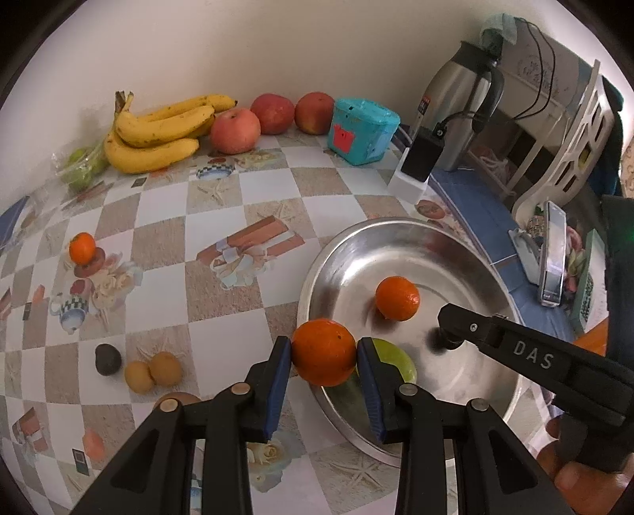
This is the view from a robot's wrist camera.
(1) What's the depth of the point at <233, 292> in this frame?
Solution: roughly 202 mm
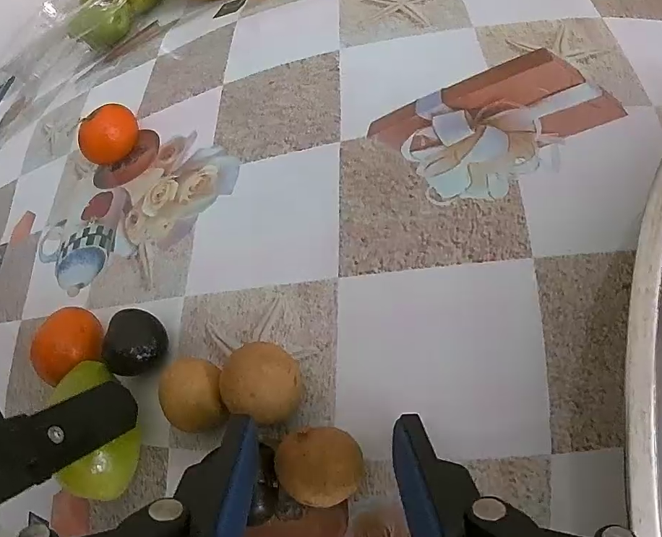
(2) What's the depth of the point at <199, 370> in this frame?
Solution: roughly 137 mm
